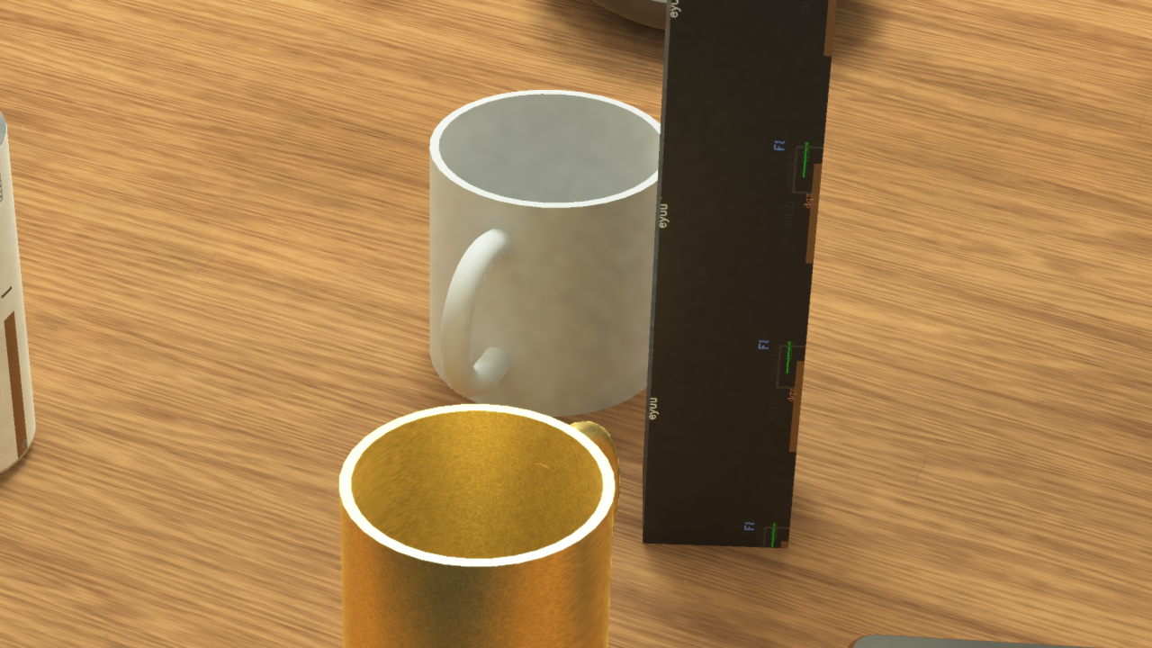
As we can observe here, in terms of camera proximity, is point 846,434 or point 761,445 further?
point 846,434

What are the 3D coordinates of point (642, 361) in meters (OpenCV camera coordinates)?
(0.023, 0.013, 0.925)

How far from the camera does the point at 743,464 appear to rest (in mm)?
840

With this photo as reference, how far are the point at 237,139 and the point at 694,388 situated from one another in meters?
0.32

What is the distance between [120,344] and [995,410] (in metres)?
0.31

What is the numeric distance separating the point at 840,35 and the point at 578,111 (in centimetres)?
26.1

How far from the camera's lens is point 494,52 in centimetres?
114.8

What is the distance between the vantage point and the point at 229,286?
98.2 centimetres

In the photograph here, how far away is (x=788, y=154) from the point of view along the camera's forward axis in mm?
780

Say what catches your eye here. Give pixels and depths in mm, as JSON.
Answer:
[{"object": "mug", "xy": [543, 261], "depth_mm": 884}]

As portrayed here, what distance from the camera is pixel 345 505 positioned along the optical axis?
711 millimetres

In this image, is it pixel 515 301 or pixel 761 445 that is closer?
pixel 761 445

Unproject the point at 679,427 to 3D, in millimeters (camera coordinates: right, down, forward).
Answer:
(32, 32, 833)

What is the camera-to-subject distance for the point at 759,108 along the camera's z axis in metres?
0.77

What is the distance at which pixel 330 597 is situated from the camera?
0.83 meters

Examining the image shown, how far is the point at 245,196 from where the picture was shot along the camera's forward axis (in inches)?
40.87

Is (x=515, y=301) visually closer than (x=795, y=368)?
No

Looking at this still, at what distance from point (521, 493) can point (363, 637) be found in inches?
2.70
